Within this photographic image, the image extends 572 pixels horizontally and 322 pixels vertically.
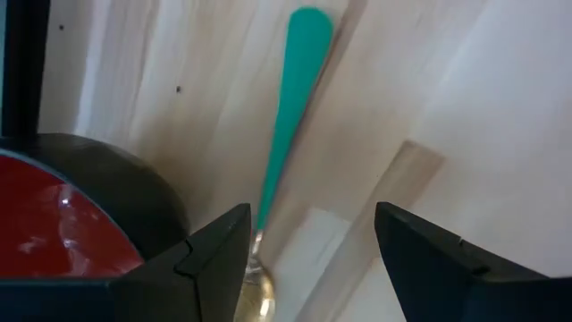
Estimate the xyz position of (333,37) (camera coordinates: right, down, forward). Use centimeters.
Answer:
(2.0, -5.6, 12.8)

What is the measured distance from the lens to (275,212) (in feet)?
0.525

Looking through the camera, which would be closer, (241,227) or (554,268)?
(241,227)

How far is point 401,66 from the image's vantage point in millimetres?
128

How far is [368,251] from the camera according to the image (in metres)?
0.160

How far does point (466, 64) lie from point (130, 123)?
0.166 metres

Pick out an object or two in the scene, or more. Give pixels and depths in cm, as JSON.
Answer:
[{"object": "teal-handled spoon", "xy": [290, 116], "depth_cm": 14.0}]

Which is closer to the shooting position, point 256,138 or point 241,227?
point 241,227

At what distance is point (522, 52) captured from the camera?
4.75 inches

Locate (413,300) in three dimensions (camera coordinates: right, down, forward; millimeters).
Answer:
(35, 39, 81)

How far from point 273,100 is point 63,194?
0.107 metres

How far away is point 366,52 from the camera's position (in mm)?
129

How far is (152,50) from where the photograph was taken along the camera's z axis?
14.1cm

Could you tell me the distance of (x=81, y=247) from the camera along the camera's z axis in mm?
141

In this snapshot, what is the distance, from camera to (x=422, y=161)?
0.461 ft

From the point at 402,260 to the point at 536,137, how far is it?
99 millimetres

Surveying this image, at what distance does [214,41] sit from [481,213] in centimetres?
15.6

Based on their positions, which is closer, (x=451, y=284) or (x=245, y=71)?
(x=451, y=284)
